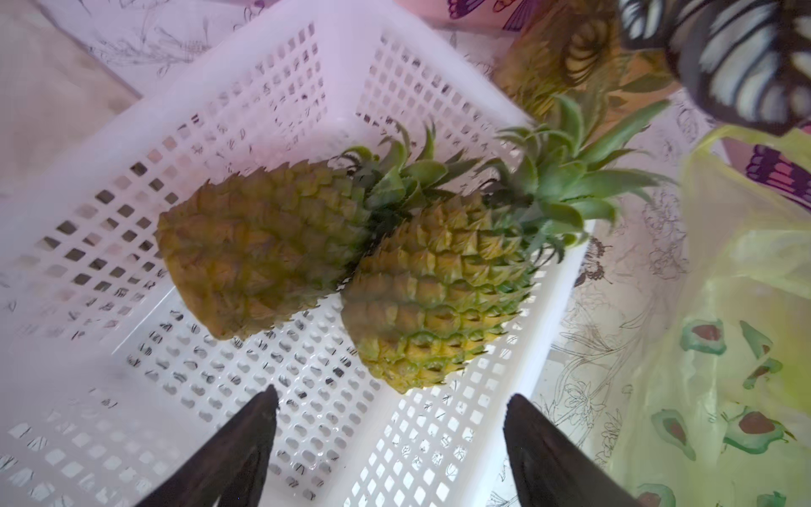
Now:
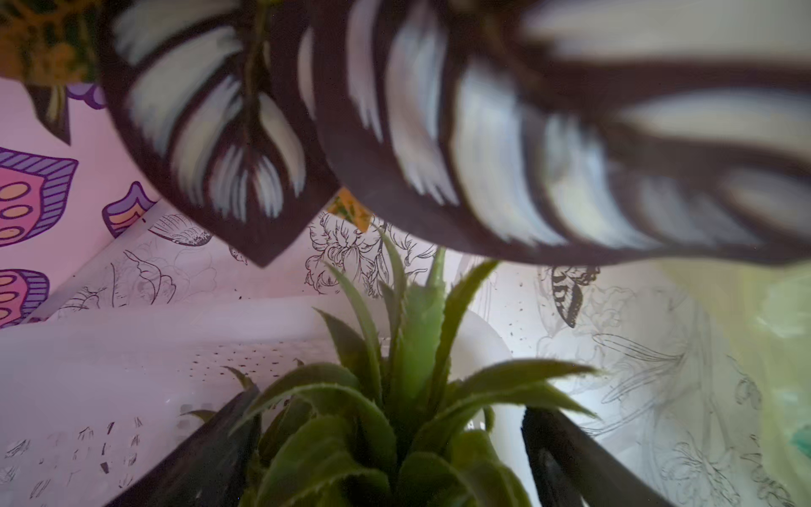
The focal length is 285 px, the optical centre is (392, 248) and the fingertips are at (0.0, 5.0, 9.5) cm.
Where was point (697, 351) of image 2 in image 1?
[620, 354]
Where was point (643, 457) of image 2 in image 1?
[561, 373]
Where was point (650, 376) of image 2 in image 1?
[590, 344]
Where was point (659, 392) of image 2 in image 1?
[589, 354]
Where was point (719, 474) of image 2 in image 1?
[591, 410]
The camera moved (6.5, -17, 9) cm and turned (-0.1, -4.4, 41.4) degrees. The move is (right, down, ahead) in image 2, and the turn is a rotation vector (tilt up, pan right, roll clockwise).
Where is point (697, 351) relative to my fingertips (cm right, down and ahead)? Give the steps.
In image 1: (620, 354)
Lens distortion: small
With the camera's turn undone = (620, 354) rotated by (0.1, 4.4, -41.4) degrees = (672, 163)
Shift in y = 163 - 351 = -188 px
Pixels from centre = 163 - 248 = -85 px
Depth = (focal length · move down - pixels from centre · move ahead) / shift = (285 · (-17) - (-85) · 9) / (-188) = (-4845 - (-765)) / (-188) = -4080 / (-188) = 21.7 cm
Right of the camera ≈ 23.4 cm
Down from the camera ≈ 7.4 cm
From the fingertips = (right, down, depth) - fingertips = (23.4, 7.4, 21.7) - (0.0, 5.0, 9.5) = (23.4, 2.4, 12.2) cm
Between the fingers? no
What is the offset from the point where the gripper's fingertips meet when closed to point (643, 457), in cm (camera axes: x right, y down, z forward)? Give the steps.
In image 1: (561, 373)
Lens distortion: small
With the camera's turn undone = (561, 373) rotated by (0.1, 4.4, -41.4) degrees = (634, 221)
Shift in y = 221 - 457 = -236 px
Pixels from centre = 221 - 248 = -27 px
Depth = (focal length · move down - pixels from centre · move ahead) / shift = (285 · (-17) - (-27) · 9) / (-236) = (-4845 - (-243)) / (-236) = -4602 / (-236) = 19.5 cm
Right of the camera ≈ 17.3 cm
Down from the camera ≈ 13.4 cm
From the fingertips = (right, down, depth) - fingertips = (17.3, 13.4, 19.5) - (0.0, 5.0, 9.5) = (17.3, 8.4, 10.0) cm
Between the fingers? no
